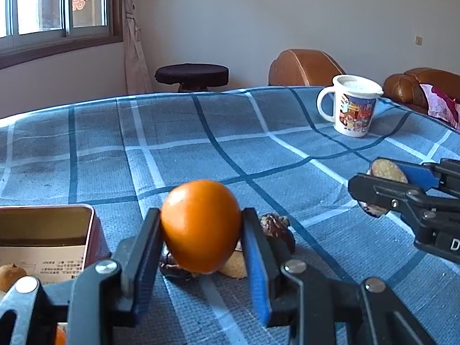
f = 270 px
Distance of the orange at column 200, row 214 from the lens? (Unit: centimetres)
About 10 centimetres from the camera.
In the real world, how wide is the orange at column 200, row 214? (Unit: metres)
Somewhere near 0.03 metres.
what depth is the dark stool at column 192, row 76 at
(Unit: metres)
2.02 metres or so.
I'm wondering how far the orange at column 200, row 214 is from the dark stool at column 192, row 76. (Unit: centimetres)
Close to 201 centimetres.
